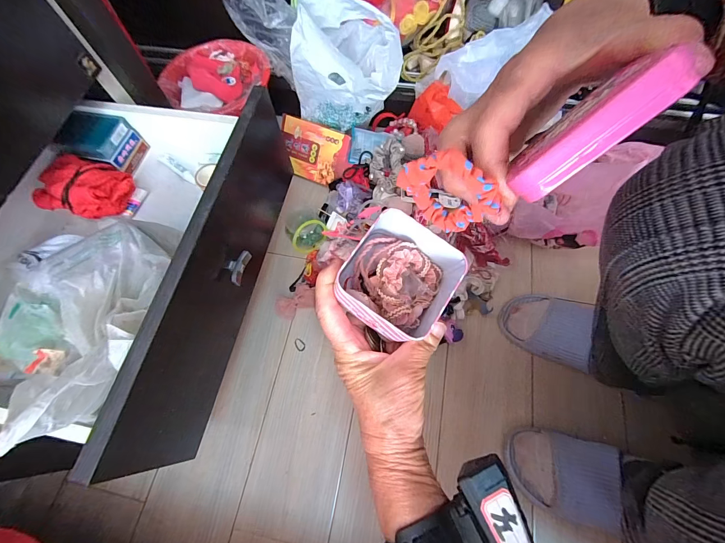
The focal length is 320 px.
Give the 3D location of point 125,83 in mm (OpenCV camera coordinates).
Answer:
(-328, -261, 448)

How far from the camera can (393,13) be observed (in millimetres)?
572

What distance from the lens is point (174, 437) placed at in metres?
0.45

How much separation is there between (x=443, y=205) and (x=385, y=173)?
354 millimetres

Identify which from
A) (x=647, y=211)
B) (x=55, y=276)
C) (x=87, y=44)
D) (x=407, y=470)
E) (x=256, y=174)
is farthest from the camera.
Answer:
(x=256, y=174)

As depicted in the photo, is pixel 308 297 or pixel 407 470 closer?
pixel 407 470

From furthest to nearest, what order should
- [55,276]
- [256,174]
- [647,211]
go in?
1. [256,174]
2. [55,276]
3. [647,211]

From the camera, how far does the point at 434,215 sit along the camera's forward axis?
0.692 feet

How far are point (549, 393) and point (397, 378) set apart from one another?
37.1 centimetres

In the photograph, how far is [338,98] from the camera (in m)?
0.56

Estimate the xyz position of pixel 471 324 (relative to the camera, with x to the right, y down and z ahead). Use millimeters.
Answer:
(181, 88, 536)

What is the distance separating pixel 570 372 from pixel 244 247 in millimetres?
560

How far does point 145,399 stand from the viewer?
0.45 m

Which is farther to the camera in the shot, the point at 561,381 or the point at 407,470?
the point at 561,381

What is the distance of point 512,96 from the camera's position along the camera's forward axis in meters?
0.17

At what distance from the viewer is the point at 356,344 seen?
0.24 metres

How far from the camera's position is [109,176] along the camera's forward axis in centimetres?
41.5

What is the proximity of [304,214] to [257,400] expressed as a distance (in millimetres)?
326

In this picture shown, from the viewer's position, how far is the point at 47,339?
311 millimetres

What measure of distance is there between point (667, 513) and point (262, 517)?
0.45 m

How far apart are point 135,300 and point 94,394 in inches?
3.51

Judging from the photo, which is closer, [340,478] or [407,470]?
[407,470]

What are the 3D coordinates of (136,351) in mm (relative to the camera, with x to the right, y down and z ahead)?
(-188, 67, 270)
